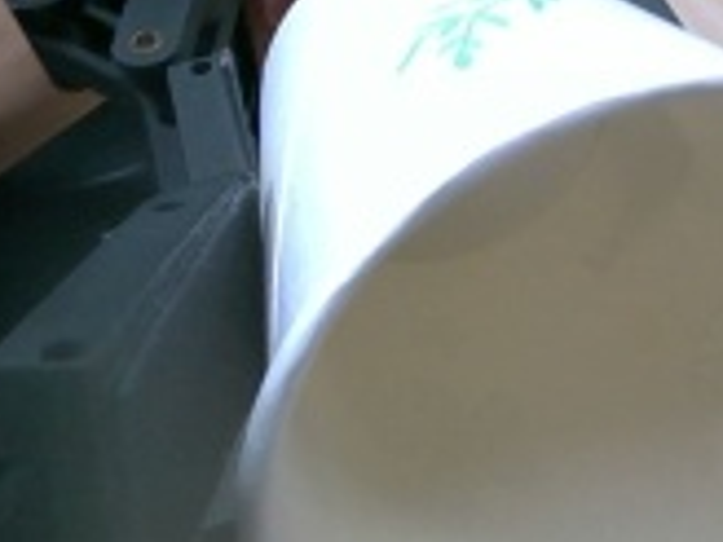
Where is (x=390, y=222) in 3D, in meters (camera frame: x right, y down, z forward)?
(0.002, -0.003, 0.061)

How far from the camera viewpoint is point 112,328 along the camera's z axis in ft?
0.23

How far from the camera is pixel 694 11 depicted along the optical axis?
1.428ft

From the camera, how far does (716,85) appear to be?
0.06 metres

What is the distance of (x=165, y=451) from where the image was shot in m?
0.07

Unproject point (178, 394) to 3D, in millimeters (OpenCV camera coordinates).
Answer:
(-13, 9, 75)

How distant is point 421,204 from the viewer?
0.196ft

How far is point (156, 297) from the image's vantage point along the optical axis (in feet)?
0.24

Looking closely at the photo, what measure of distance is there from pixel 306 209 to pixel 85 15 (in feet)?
0.30

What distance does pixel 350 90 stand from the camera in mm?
86

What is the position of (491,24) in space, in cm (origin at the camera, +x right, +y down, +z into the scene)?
(1.1, -2.2, 8.2)

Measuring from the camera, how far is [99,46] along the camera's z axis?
15.6cm

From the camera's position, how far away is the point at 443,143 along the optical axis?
64 mm
